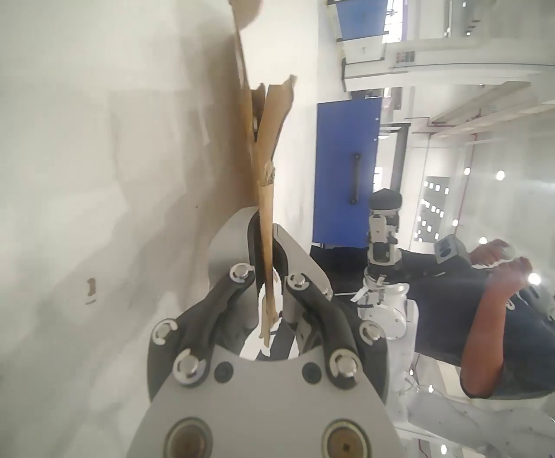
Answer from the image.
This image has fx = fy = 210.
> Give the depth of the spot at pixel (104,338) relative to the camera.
Somewhere near 96 millimeters.
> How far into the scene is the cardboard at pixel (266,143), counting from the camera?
Depth: 104 millimeters.
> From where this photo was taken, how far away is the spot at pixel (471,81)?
4088 millimeters, roughly.
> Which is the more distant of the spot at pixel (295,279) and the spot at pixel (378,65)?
The spot at pixel (378,65) lies farther out.
